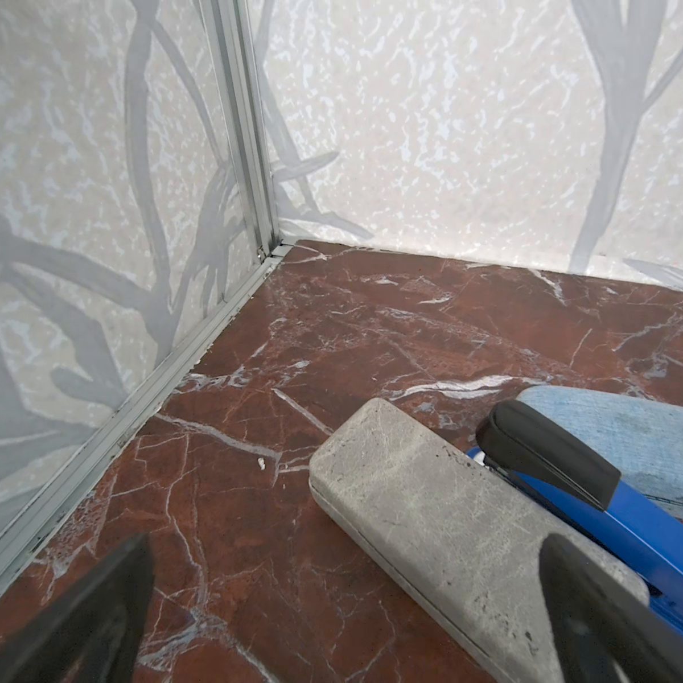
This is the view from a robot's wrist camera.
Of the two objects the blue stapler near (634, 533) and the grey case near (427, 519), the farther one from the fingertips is the blue stapler.
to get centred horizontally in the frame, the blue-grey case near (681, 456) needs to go left.
